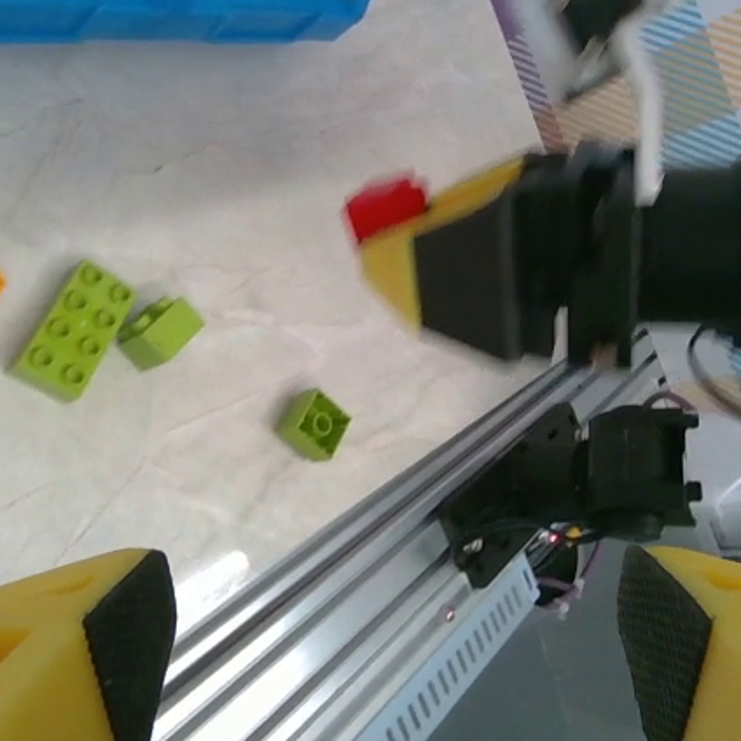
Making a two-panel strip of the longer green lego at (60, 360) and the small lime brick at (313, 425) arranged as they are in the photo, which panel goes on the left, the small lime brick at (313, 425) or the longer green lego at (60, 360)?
the longer green lego
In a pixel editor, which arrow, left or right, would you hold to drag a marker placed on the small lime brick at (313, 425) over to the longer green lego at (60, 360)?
left
